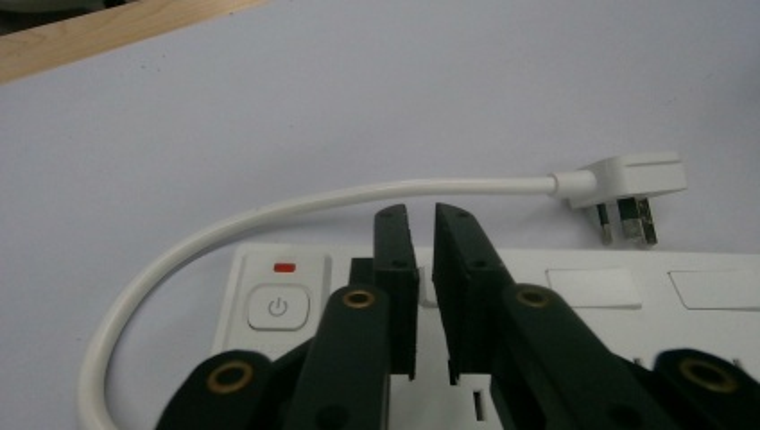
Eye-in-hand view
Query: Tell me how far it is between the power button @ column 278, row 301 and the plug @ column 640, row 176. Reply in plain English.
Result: They're about 141 millimeters apart.
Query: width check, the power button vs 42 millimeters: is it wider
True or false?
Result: false
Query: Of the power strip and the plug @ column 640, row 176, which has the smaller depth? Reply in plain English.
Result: The power strip, it seems.
